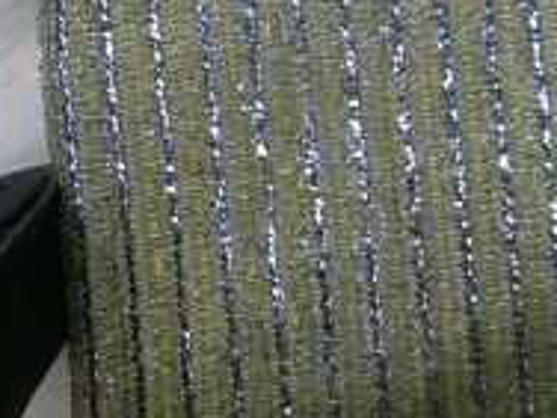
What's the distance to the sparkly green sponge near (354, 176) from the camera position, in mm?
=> It's roughly 83 millimetres from the lens.
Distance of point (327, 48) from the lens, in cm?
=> Roughly 8.3 centimetres from the viewpoint.
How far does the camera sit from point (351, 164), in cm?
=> Looks like 8.3 centimetres.
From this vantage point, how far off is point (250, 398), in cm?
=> Estimated at 8.5 centimetres.
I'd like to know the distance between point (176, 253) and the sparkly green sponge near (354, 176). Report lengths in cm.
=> I'd say 2.5 centimetres.
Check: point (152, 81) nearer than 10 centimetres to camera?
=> yep
